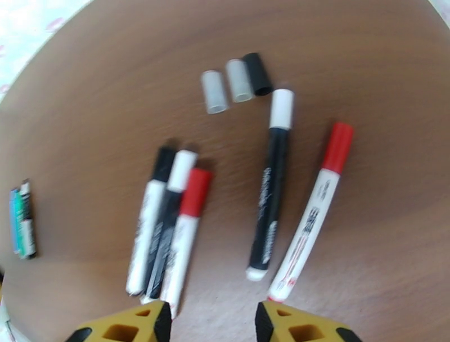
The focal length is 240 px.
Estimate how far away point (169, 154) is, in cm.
19.6
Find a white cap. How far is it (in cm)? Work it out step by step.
Position in the image: (183, 165)
Endpoints: (173, 191), (188, 151)
Size in the image = sqrt((188 - 173)^2 + (191 - 151)^2) = 43 px
True size ≈ 3.5 cm
Depth = focal length * true size / size in the image = 240 * 3.5 / 43 = 19.5 cm
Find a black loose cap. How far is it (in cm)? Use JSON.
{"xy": [257, 80], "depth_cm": 17.2}
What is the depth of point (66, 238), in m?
0.257
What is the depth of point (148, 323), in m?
0.068
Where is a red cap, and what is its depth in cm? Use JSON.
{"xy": [195, 190], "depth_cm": 18.5}
